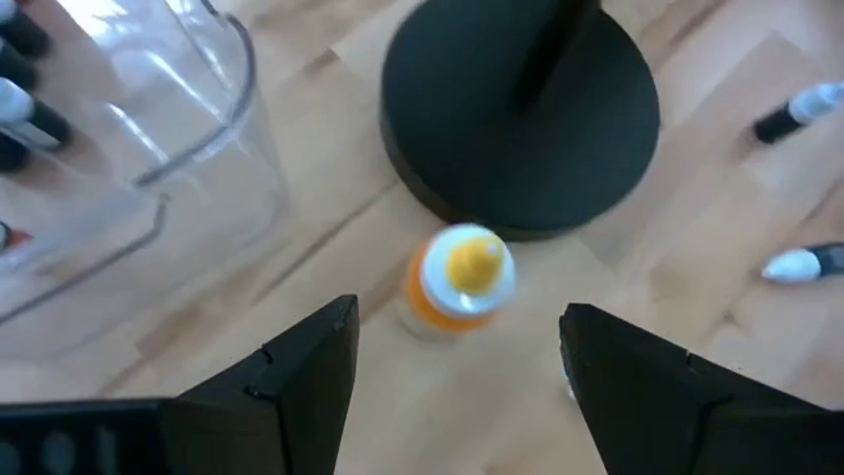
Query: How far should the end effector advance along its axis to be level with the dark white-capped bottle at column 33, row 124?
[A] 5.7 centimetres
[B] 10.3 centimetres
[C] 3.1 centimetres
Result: B
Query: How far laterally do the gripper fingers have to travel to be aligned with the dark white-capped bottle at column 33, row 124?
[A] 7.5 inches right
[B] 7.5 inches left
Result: B
